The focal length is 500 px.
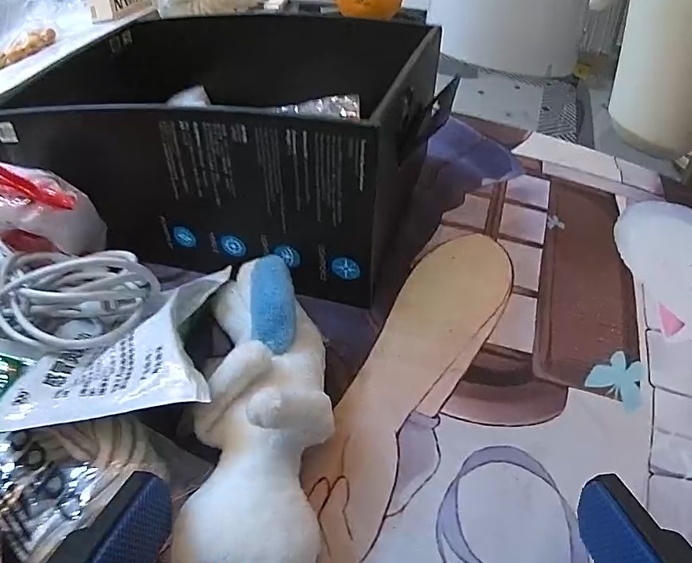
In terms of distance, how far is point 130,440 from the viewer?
12.1cm

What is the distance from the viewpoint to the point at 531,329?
0.175m

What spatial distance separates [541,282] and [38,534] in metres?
0.198

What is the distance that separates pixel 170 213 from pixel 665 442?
0.198m

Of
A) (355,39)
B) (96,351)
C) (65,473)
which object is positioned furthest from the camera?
(355,39)

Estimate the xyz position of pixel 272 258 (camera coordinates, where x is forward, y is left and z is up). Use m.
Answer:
(0.154, 0.023, 0.007)

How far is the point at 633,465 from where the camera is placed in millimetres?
134

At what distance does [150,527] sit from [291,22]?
0.750 feet

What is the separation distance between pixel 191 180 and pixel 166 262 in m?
0.051

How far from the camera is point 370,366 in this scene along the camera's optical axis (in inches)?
6.45

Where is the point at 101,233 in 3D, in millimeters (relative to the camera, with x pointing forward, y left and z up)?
(187, 101, 22)

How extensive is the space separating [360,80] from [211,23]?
0.089 meters

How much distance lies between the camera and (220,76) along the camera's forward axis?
0.842ft

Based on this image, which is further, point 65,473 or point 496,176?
point 496,176

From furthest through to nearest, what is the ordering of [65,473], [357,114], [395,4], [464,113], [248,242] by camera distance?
[395,4] → [464,113] → [357,114] → [248,242] → [65,473]

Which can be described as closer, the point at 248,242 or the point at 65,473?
the point at 65,473

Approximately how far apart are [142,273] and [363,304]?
7.9 centimetres

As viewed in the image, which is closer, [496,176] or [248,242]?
[248,242]

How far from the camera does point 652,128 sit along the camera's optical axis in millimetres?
275

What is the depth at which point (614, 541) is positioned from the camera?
3.13 inches

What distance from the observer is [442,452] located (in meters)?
0.141

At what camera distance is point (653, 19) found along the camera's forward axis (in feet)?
0.761

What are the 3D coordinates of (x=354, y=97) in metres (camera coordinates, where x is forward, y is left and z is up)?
(0.246, -0.003, 0.096)
